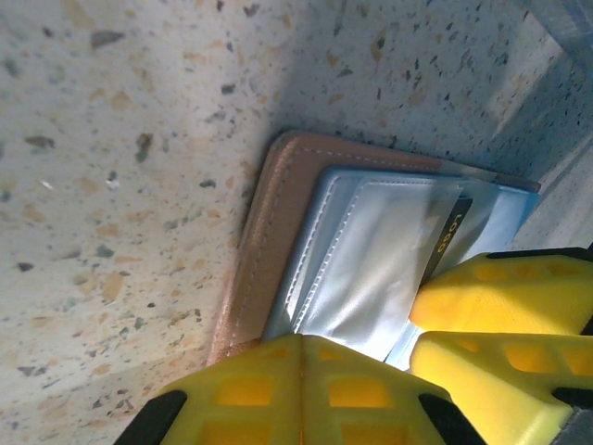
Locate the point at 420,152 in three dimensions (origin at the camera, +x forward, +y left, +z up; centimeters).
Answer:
(9.8, -3.4, 1.9)

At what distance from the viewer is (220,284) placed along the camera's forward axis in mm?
76

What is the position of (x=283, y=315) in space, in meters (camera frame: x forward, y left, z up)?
(0.085, 0.003, -0.022)

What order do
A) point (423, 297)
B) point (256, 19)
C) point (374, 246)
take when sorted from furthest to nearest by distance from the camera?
point (423, 297) > point (374, 246) > point (256, 19)

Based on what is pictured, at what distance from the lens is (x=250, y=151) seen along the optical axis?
0.063m

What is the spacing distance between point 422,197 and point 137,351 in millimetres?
81

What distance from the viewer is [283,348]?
0.081m

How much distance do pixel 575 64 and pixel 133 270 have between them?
16.5 cm

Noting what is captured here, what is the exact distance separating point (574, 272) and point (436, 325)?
0.165 ft

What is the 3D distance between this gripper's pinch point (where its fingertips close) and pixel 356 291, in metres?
0.023

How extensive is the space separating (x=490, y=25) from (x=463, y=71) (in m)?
0.012

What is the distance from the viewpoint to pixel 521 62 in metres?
0.107

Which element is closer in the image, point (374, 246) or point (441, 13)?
point (441, 13)

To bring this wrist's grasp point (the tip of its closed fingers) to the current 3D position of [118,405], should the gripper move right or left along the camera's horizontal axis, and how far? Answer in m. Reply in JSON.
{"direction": "left", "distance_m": 0.039}

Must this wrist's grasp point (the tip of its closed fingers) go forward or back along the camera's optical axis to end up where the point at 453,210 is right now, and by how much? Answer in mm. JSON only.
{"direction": "forward", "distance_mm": 27}

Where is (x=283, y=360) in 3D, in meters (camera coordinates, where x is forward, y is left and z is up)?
(0.075, 0.003, -0.029)

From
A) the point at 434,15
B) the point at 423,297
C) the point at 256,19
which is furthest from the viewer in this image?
the point at 423,297

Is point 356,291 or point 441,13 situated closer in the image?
point 441,13

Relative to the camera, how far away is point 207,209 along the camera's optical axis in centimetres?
6.4

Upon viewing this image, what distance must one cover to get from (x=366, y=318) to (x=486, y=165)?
2.82 inches

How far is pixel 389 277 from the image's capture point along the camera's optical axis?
11.3cm

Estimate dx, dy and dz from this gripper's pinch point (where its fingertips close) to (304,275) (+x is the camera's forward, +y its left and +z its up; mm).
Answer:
(-10, -1, 22)

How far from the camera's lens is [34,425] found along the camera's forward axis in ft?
0.213

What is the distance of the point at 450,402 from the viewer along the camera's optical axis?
60mm

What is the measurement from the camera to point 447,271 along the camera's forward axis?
13.8cm

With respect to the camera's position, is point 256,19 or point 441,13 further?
point 441,13
